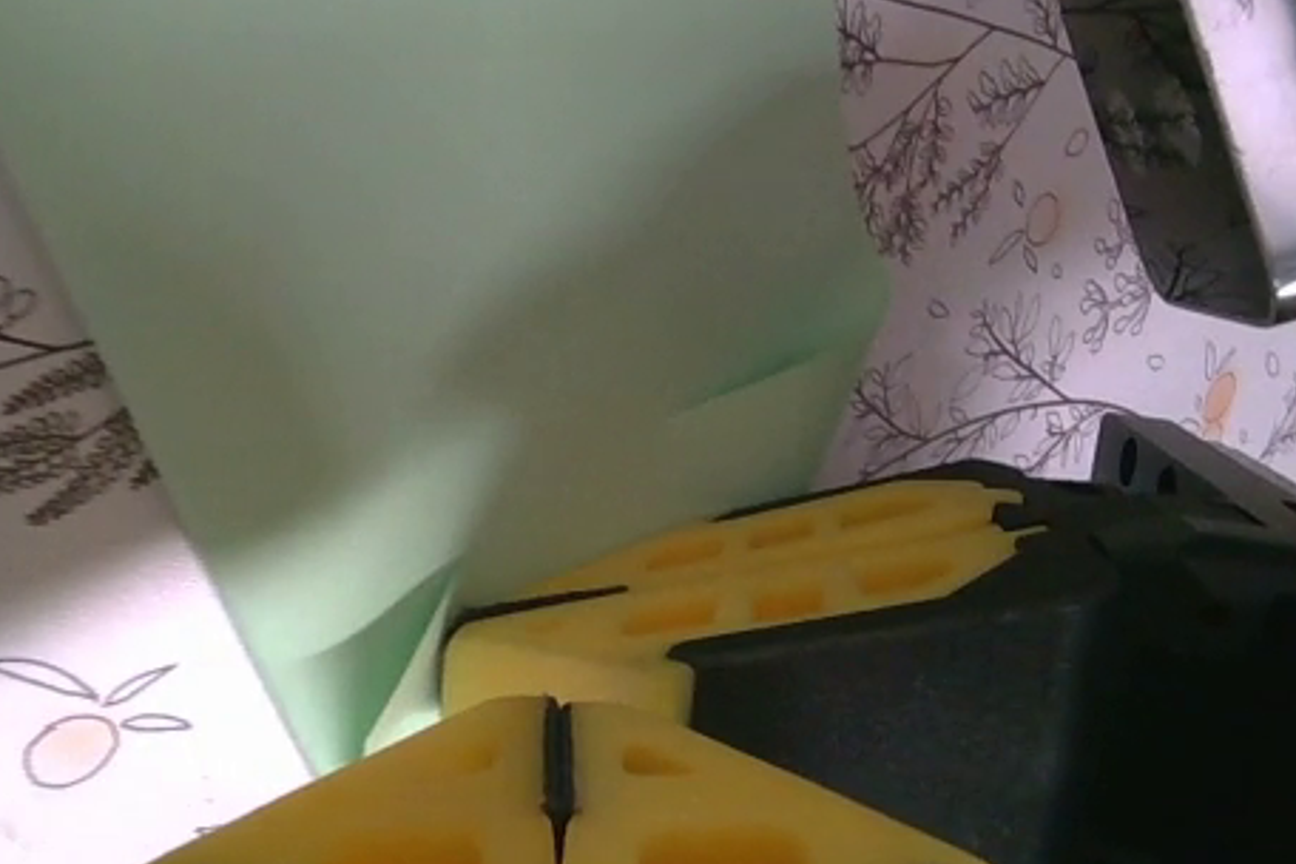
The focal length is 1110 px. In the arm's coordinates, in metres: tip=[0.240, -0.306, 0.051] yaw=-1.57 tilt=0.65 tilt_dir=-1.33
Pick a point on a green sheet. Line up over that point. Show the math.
Green sheet: pixel (385, 9)
Going straight down, the gripper lands at: (356, 585)
Gap right in the image ≈ 0.006 m
Gap up in the image ≈ 0.061 m
Image right, in the arm's axes = (cos(yaw), sin(yaw)) = (cos(-1.57), sin(-1.57)) = (0.001, -1.000)
Image up, in the arm's axes = (-sin(yaw), cos(yaw)) = (1.000, 0.001)
Move = gap right × image right + gap up × image up = 0.006 × (0.001, -1.000) + 0.061 × (1.000, 0.001) = (0.061, -0.006) m
Target = tip + move = (0.240, -0.306) + (0.061, -0.006) = (0.301, -0.312) m
Distance to move = √(0.061² + (-0.006)²) = 0.061 m
Lined up already (within 0.02 m)? 0.061 ≥ 0.02, so no
